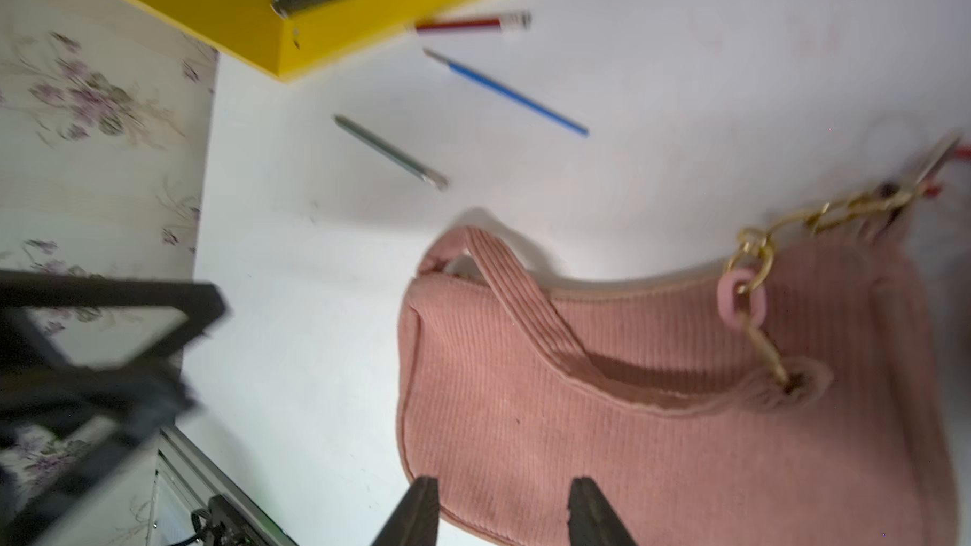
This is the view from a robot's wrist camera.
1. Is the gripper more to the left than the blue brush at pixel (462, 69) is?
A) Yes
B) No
B)
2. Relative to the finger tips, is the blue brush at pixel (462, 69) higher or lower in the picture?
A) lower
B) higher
B)
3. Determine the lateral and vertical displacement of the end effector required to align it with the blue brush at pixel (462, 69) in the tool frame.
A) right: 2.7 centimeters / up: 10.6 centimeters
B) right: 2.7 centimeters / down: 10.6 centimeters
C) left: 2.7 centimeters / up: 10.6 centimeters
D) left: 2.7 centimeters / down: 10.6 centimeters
C)
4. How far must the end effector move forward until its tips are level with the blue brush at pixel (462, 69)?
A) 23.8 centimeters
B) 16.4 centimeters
A)
